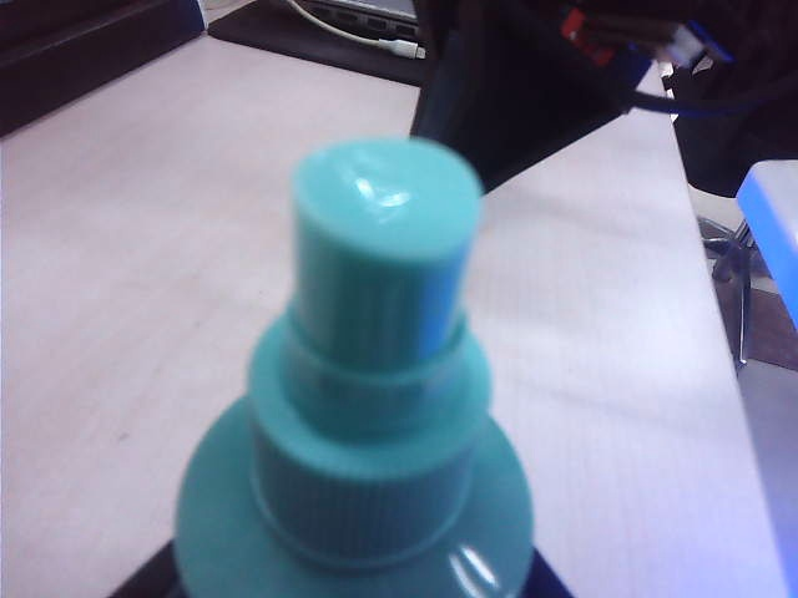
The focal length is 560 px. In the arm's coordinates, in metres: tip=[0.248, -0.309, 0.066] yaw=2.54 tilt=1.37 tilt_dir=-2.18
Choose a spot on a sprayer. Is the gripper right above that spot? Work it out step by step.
Sprayer: at (380, 287)
Where the gripper would land: (354, 527)
Offset right in the picture ≈ 0.003 m
Offset up in the picture ≈ -0.003 m
Picture right, in the arm's axes = (cos(yaw), sin(yaw)) = (cos(2.54), sin(2.54)) = (-0.824, 0.566)
Picture up, in the arm's axes = (-sin(yaw), cos(yaw)) = (-0.566, -0.824)
Move = offset right × picture right + offset up × picture up = 0.003 × (-0.824, 0.566) + (-0.003) × (-0.566, -0.824) = (-0.001, 0.004) m
Target = tip + move = (0.248, -0.309) + (-0.001, 0.004) = (0.247, -0.305) m
Length of the move = √((-0.001)² + 0.004²) = 0.004 m
Lined up (within 0.02 m)? 0.004 < 0.02, so yes
